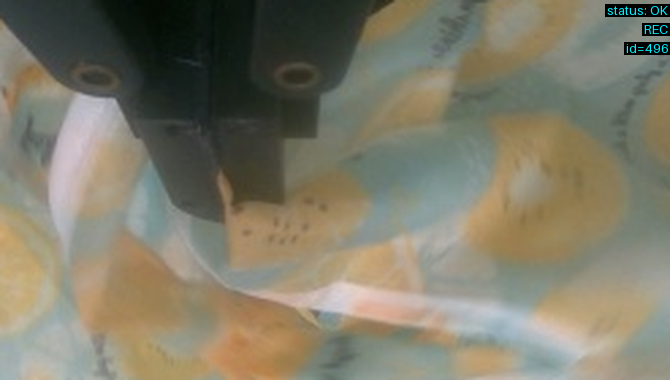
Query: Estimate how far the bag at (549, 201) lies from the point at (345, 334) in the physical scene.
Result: 7.6 cm
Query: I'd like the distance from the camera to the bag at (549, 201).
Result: 18.4 cm
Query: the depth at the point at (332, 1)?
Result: 6.2 cm
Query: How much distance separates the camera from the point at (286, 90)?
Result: 7.9 cm
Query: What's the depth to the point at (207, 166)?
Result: 9.9 cm
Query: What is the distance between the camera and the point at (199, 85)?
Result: 8.3 cm
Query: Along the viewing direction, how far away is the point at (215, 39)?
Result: 8.3 cm
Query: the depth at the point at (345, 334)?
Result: 19.4 cm
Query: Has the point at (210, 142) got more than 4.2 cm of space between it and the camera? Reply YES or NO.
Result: YES
